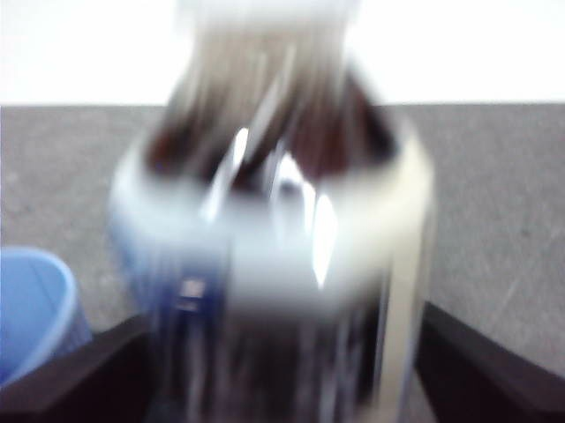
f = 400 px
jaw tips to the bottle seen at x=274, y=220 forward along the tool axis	3.9 cm
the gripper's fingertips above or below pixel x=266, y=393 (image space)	above
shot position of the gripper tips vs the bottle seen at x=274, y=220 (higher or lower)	lower
